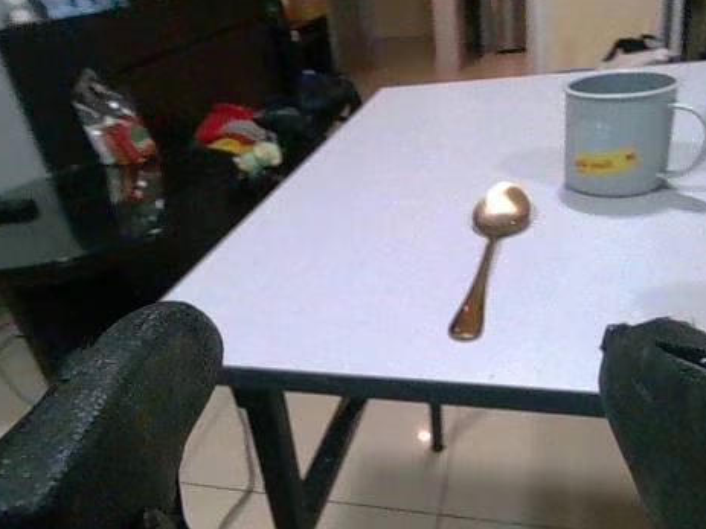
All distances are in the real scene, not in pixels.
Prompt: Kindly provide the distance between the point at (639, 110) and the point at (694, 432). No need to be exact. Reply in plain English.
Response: Just about 40 cm.

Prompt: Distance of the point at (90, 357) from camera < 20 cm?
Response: Yes

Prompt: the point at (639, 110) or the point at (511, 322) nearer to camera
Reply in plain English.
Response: That would be the point at (511, 322).

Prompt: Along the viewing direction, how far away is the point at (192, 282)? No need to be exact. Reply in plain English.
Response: Somewhere near 46 cm.

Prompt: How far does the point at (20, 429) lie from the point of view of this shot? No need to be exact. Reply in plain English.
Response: That's 6 cm.

